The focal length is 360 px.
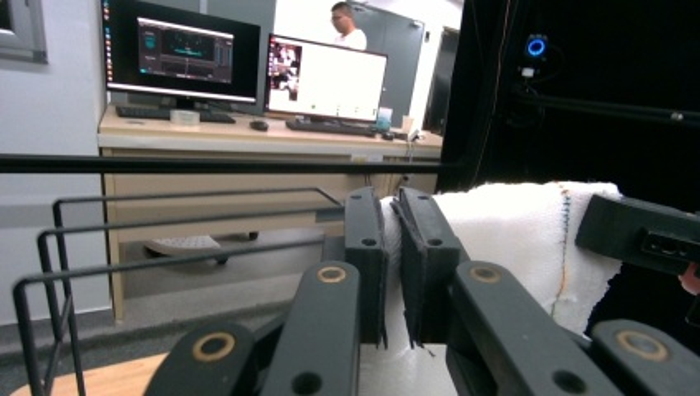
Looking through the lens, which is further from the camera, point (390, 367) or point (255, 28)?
point (255, 28)

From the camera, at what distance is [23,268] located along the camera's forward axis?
3.703 feet

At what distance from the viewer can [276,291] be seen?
1691 mm

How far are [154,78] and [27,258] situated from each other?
806 mm

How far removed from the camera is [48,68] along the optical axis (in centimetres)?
99.8

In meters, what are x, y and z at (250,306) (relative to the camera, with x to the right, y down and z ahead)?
(-0.437, 0.469, 1.556)

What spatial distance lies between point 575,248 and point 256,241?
6.905 ft

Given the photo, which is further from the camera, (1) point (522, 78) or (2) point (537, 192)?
(1) point (522, 78)

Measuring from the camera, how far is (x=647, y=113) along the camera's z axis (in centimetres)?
108.9

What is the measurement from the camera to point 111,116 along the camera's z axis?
1.265 m

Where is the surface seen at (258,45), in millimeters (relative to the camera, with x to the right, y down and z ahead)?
(-427, -709, 1654)

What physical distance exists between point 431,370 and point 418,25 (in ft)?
18.332

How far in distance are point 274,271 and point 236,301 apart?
1.012 ft

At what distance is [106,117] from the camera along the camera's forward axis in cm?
123.8

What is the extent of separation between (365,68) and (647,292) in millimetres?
1493

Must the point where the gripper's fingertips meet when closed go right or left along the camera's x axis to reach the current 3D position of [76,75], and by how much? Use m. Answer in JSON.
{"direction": "left", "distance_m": 0.807}

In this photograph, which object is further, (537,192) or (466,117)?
(466,117)

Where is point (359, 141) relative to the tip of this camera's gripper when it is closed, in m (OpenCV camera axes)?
(0.030, -0.271, 1.537)

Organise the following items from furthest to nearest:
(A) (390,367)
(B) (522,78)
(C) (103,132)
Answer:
(B) (522,78)
(C) (103,132)
(A) (390,367)

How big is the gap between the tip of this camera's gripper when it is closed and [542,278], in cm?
8.7

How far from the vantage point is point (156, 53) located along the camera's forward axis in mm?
1462

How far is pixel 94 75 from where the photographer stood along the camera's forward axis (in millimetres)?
1109

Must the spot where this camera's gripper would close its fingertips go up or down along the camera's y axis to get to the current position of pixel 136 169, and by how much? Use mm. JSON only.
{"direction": "up", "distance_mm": 83}

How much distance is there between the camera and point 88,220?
3.859 ft

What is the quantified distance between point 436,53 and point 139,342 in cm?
531.5

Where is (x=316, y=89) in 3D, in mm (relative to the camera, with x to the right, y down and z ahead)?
(-172, -543, 1795)

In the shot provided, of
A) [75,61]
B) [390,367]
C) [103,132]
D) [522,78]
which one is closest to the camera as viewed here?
[390,367]
